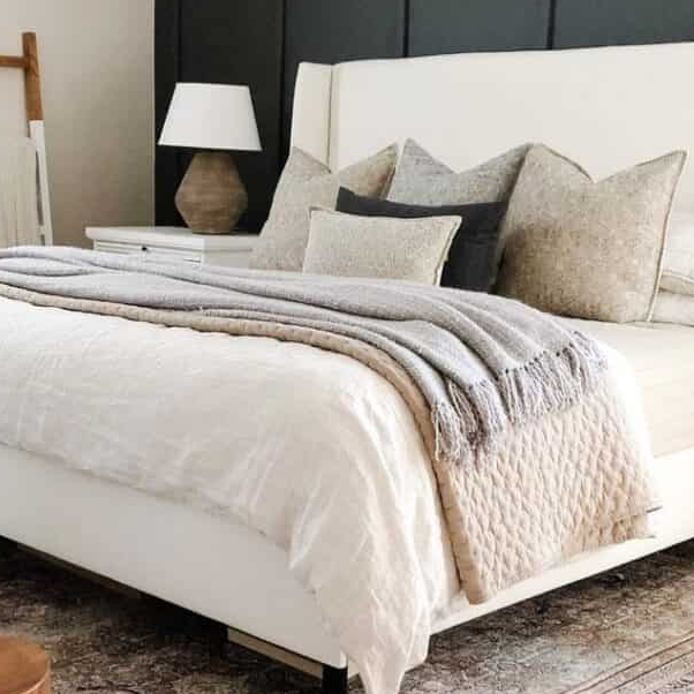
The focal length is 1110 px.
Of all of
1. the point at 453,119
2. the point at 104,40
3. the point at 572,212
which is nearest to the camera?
the point at 572,212

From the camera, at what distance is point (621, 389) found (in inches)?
96.1

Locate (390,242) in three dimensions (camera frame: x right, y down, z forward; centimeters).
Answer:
(12, -28, 299)

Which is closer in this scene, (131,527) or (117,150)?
(131,527)

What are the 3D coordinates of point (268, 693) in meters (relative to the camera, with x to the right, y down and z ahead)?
(-0.15, 0.66, 2.15)

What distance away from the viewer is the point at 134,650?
2.29 meters

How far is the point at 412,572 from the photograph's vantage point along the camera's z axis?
6.28ft

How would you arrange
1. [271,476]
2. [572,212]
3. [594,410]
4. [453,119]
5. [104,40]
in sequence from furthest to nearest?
[104,40], [453,119], [572,212], [594,410], [271,476]

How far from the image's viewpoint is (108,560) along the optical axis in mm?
2311

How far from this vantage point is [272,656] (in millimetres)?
2177

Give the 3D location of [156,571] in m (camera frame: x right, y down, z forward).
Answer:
(-0.38, 0.45, 2.22)

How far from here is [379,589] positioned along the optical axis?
1867 millimetres

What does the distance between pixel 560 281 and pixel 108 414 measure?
1395 millimetres

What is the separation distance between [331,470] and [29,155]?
128 inches

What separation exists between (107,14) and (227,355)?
3.34m

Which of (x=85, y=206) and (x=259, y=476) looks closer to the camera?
(x=259, y=476)

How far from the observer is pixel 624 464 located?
240cm

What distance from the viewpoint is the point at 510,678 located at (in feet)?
7.44

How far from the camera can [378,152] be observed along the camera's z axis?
3.76 meters

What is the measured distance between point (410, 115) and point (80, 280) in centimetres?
176

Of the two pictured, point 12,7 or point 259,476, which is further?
point 12,7

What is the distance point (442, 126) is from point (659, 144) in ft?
2.71

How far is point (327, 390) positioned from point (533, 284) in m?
1.31
